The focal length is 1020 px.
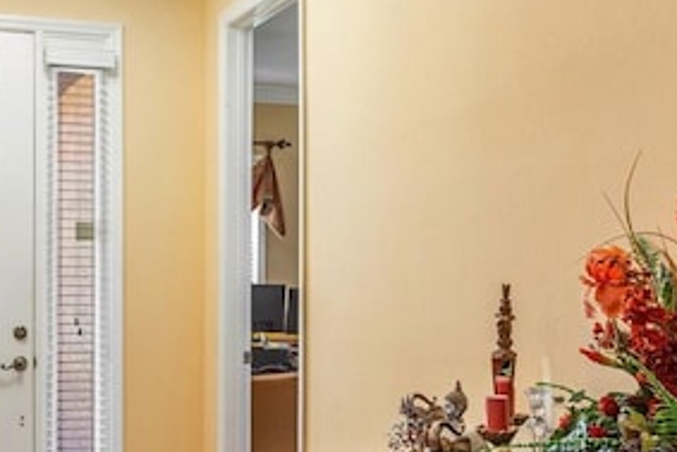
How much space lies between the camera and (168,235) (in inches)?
180

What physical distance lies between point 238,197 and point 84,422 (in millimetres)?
1221

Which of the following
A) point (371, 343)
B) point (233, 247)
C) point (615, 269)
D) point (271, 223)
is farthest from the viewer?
point (271, 223)

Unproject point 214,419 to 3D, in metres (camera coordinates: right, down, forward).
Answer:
(-0.56, 0.87, 4.48)

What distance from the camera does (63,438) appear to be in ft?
14.4

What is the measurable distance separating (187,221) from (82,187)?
0.51 m

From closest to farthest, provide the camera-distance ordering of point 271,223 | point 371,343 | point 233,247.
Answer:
point 371,343 → point 233,247 → point 271,223

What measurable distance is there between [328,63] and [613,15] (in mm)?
1375

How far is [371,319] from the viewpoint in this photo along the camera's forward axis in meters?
3.24

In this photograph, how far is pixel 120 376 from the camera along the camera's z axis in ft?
14.6

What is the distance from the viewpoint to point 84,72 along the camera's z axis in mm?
4458

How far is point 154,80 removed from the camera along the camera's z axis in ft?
15.0

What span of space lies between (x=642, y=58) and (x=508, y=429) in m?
0.83

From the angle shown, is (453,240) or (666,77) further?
(453,240)

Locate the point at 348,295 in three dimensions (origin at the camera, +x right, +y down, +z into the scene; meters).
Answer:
(0.03, 0.23, 3.40)

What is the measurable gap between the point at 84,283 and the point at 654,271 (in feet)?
9.68

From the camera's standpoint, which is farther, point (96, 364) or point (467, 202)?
point (96, 364)

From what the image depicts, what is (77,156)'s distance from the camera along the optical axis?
445cm

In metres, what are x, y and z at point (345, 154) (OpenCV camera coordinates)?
(0.02, -0.24, 3.43)

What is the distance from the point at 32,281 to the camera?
168 inches

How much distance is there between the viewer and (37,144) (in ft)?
14.2

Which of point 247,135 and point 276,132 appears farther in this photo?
point 276,132

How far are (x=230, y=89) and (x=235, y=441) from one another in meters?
1.54
